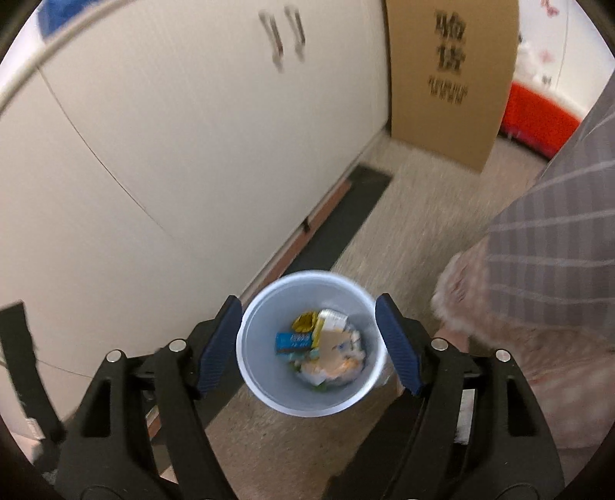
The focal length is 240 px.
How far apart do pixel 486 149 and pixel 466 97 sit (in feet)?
0.720

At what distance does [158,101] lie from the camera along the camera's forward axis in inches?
9.50

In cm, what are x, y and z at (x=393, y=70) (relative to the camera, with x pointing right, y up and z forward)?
(31.2, 61.7, 67.8)

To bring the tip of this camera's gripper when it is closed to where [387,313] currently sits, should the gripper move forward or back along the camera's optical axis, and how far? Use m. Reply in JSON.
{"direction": "back", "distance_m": 0.032}

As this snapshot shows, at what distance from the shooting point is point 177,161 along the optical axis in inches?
12.53

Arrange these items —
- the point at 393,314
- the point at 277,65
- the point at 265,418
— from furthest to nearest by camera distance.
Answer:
the point at 265,418 → the point at 277,65 → the point at 393,314

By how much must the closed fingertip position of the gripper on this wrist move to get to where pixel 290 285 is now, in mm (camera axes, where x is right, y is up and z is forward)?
(-34, -53, 302)

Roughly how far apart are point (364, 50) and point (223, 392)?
3.653 feet

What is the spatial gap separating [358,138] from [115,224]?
76.0cm

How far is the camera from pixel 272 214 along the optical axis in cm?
58.5

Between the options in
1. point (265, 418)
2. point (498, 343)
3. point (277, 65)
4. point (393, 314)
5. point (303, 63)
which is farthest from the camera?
point (265, 418)

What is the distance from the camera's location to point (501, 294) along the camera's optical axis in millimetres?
224

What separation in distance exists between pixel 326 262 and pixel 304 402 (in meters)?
0.429

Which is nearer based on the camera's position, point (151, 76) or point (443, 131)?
point (151, 76)

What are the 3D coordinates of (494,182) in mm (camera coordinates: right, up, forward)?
(765, 226, 734)

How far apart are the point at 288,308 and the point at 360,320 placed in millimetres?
161

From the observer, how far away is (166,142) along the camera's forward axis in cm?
28.6

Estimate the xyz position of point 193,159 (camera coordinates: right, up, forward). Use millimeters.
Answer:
(-188, 127, 342)

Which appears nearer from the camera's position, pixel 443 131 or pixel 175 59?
pixel 175 59

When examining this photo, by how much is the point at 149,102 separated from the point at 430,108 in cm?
88.3

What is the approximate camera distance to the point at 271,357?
1.503 feet

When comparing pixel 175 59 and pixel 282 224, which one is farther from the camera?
pixel 282 224

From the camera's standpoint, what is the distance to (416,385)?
60mm

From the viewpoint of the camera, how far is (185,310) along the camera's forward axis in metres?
0.467

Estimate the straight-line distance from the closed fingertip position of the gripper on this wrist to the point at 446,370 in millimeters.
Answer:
83

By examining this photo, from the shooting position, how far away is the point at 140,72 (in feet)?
0.637

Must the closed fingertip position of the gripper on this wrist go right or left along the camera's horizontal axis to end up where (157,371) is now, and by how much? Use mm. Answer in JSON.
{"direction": "left", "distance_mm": 50}
